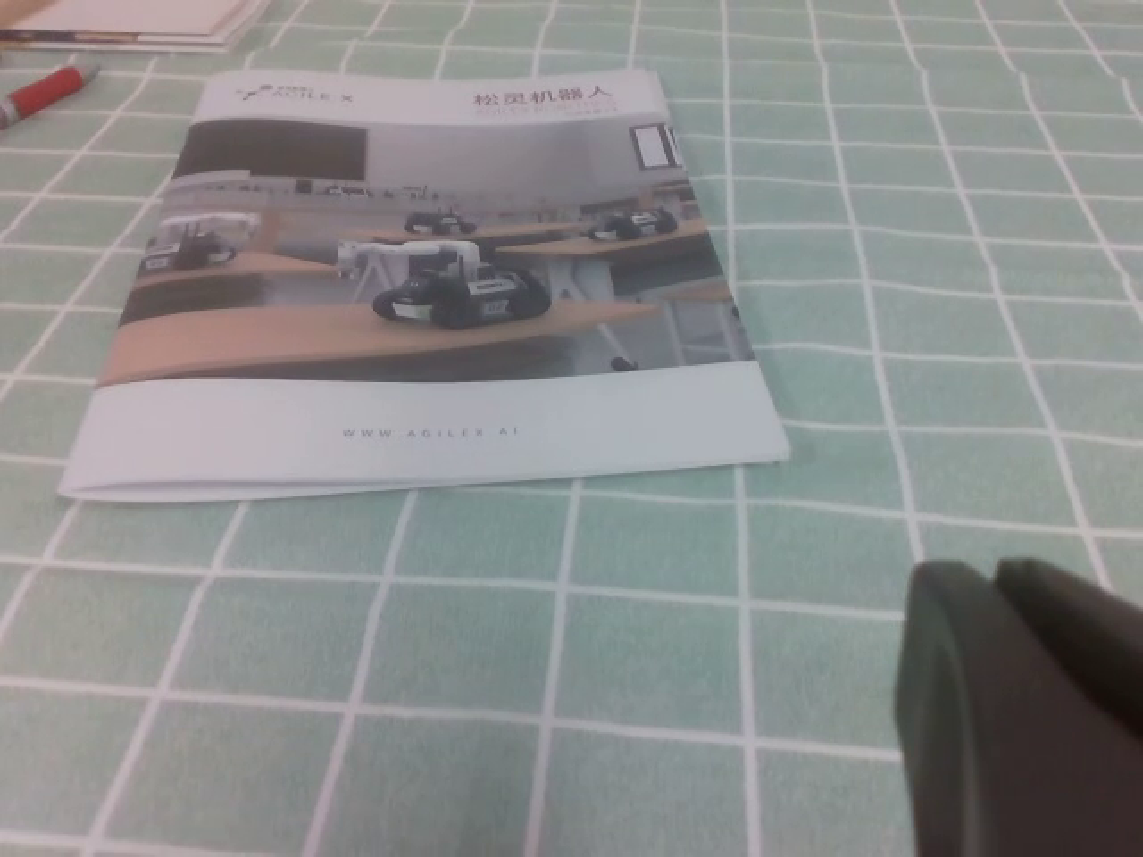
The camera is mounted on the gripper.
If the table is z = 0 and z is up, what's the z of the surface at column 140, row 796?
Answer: 0 millimeters.
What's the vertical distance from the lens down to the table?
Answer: 221 millimeters.
